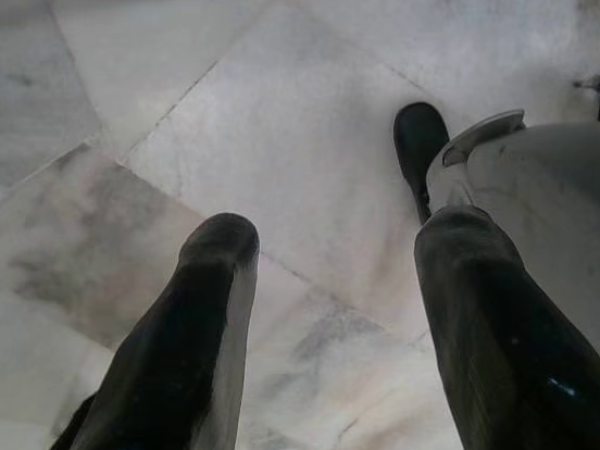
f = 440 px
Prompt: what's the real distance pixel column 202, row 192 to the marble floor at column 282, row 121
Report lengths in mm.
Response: 158 mm or so.

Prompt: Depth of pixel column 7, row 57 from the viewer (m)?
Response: The camera is 0.613 m from pixel column 7, row 57.

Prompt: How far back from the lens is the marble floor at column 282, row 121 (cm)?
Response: About 60.4 cm from the camera.

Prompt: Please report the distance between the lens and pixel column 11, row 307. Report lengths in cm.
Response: 74.5 cm.

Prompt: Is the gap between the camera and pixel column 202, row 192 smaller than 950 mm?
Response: Yep

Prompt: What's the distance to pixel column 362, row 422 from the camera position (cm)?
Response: Somewhere near 74.2 cm.

